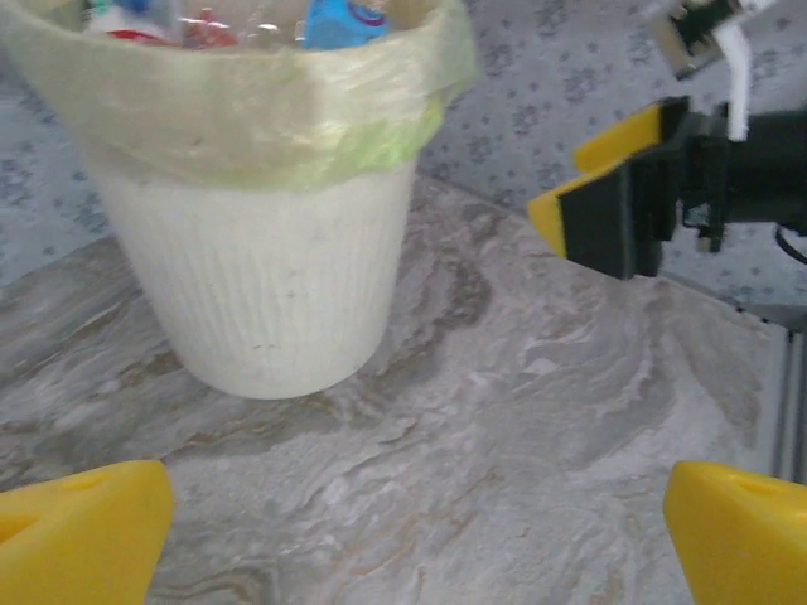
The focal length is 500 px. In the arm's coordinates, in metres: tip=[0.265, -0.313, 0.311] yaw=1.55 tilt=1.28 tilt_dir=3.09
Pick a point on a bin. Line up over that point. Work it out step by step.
Bin: pixel (254, 173)
Where the gripper would land: below the image
Gap right in the image ≈ -0.081 m
Gap up in the image ≈ 0.190 m
Image right, in the arm's axes = (cos(yaw), sin(yaw)) = (cos(1.55), sin(1.55)) = (0.021, 1.000)
Image up, in the arm's axes = (-sin(yaw), cos(yaw)) = (-1.000, 0.021)
Move = gap right × image right + gap up × image up = -0.081 × (0.021, 1.000) + 0.190 × (-1.000, 0.021) = (-0.192, -0.077) m
New position = tip + move = (0.265, -0.313) + (-0.192, -0.077) = (0.073, -0.390) m
Distance to move = √((-0.192)² + (-0.077)²) = 0.207 m
Lined up before the move (within 0.02 m)? 0.207 ≥ 0.02, so no
